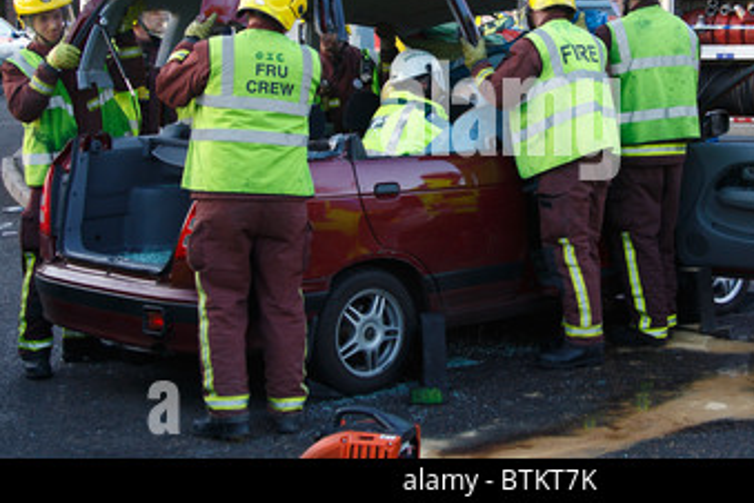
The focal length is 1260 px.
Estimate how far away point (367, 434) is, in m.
3.859
